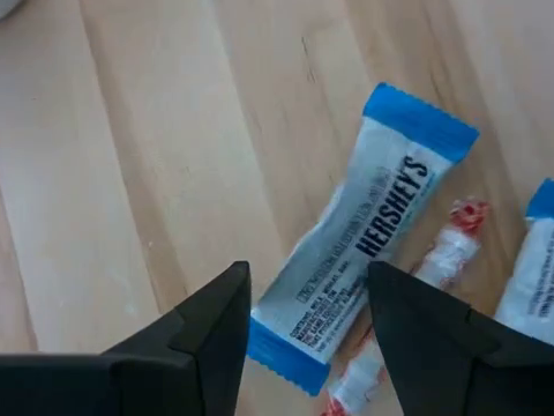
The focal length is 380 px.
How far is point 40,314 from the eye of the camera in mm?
125

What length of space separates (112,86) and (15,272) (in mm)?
72

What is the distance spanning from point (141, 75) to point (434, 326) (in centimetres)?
11.8

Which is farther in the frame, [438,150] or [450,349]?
[438,150]

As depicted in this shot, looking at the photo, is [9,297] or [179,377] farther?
[9,297]

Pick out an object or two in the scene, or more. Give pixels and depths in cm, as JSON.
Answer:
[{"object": "pinkish-white stick", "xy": [444, 259], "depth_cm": 11.0}, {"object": "blue-and-white packet", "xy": [365, 232], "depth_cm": 10.7}]

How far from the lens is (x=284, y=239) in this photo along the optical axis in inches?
4.84

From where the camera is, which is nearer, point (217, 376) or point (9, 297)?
point (217, 376)

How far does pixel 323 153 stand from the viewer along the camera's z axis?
12.4 cm

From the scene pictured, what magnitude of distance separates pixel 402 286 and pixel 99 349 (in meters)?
0.10

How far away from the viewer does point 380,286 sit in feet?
0.31

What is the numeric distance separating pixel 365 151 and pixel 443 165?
0.02 meters

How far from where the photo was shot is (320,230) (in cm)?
10.8

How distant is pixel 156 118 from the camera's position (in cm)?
12.8

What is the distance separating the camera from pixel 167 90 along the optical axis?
0.13 metres

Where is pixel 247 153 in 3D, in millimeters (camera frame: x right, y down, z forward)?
(-10, -18, 125)

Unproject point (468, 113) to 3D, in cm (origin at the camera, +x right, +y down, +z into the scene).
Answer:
(6.3, -3.1, 12.3)

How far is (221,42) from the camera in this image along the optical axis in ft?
0.42
